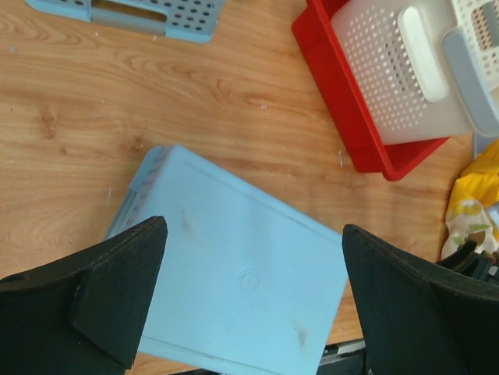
Gripper needs to go left or right to reach the blue basket @ <189, 19>?
=> Left
Distance of the red tray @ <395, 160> from the gripper fingertips in inches? A rough figure will do. Spell it out.
=> Sixteen inches
How far away from the viewer does the blue basket @ <189, 19> sit in inches? A rough figure will do. Spell it out.
=> Fourteen inches
